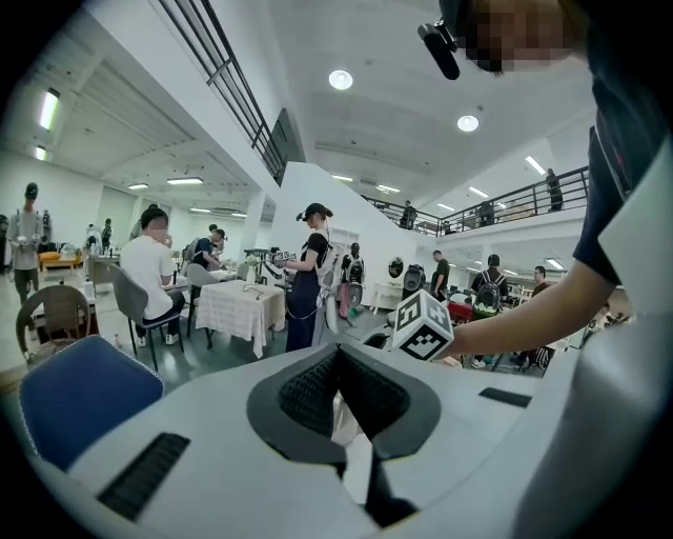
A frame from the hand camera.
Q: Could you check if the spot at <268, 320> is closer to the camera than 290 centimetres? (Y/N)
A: Y
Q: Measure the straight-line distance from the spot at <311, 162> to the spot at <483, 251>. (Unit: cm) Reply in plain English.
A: The vector from the spot at <311, 162> to the spot at <483, 251> has a length of 829.3 centimetres.
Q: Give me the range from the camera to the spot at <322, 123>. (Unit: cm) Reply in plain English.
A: From the viewpoint of this photo, the spot at <322, 123> is 508.3 centimetres away.
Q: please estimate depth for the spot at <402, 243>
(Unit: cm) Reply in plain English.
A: From the viewpoint of this photo, the spot at <402, 243> is 493.8 centimetres away.
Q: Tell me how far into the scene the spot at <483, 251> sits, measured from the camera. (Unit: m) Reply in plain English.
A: The distance between the lens and the spot at <483, 251> is 3.992 metres.
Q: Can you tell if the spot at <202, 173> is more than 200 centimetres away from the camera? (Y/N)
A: Y
